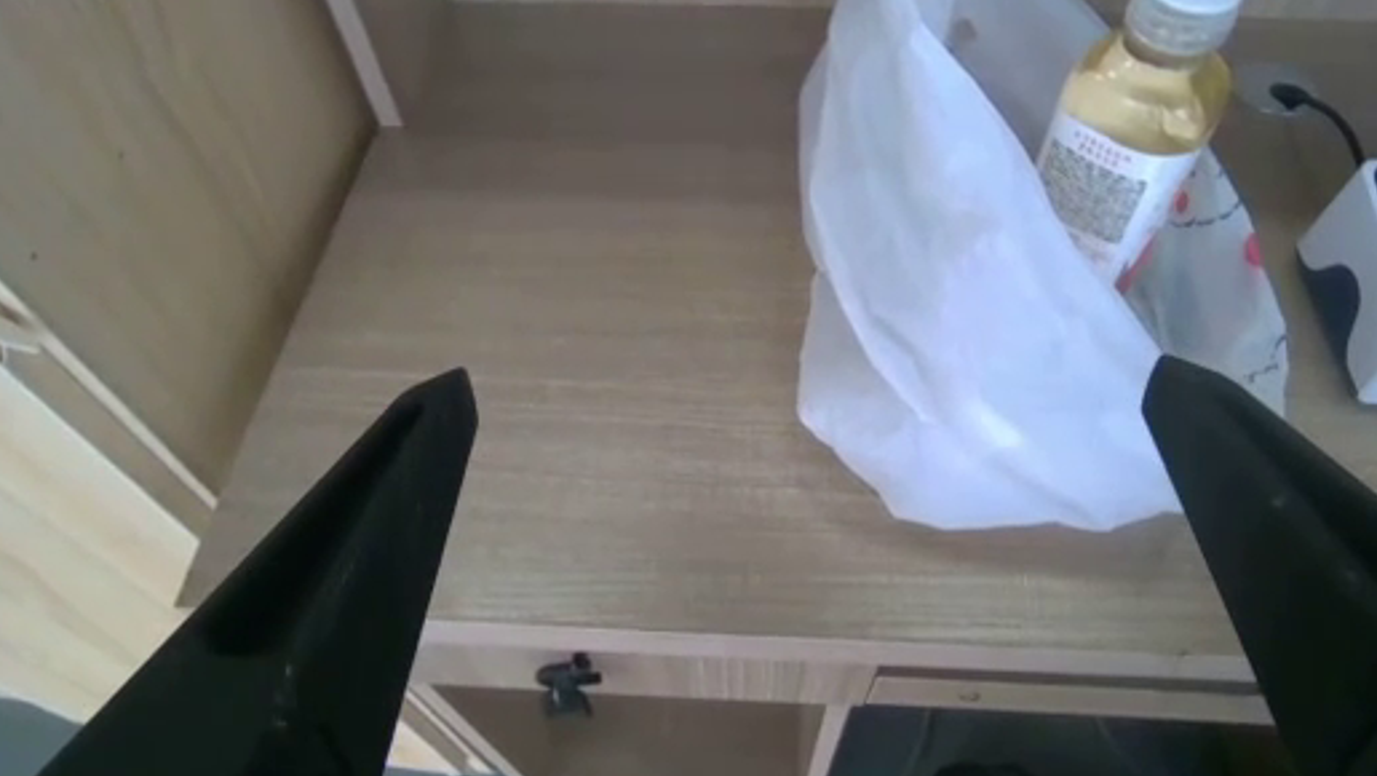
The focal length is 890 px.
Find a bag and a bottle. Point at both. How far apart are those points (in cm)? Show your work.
Bag: at (977, 349), depth ≈ 35.2 cm
Bottle: at (1143, 97), depth ≈ 34.6 cm
Offset across the image ≈ 11.8 cm
Depth offset = 35.2 - 34.6 = 0.6 cm
Total distance = sqrt(offset across the image^2 + depth offset^2) = sqrt(11.8^2 + 0.6^2) = 11.8 cm
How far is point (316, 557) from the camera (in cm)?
9.3
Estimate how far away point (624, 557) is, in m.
0.39
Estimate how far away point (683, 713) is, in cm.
92.1
